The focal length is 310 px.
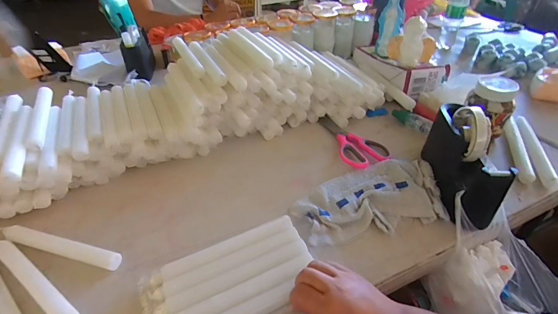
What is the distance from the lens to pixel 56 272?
409mm

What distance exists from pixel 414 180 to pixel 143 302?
0.432 metres

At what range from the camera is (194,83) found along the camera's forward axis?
564 mm

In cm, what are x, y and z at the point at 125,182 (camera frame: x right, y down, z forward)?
(-27.9, 4.6, 55.5)

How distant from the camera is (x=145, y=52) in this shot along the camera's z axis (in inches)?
35.38

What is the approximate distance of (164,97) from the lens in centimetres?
59.4

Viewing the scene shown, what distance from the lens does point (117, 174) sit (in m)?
0.560

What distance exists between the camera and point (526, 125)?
0.617 m

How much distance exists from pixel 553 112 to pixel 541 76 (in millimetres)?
99

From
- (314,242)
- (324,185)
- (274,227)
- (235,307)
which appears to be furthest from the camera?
(324,185)

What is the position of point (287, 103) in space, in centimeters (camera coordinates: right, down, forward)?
(1.7, -10.7, 60.9)

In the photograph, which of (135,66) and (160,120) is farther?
(135,66)

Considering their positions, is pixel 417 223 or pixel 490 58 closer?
pixel 417 223

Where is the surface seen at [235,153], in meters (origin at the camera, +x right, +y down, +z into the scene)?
(-0.088, -0.008, 0.621)

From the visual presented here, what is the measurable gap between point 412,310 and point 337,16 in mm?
810

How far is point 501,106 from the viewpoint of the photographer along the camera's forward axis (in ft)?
1.849

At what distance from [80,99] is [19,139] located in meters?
0.158

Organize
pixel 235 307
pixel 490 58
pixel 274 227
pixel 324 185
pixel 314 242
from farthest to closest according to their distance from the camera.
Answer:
pixel 490 58, pixel 324 185, pixel 314 242, pixel 274 227, pixel 235 307

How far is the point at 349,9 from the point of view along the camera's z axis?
0.909 metres

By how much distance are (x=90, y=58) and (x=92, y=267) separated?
826 mm

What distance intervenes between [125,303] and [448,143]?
51.4 centimetres

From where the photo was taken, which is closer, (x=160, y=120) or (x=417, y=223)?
(x=417, y=223)

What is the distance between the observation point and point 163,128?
51.7 cm
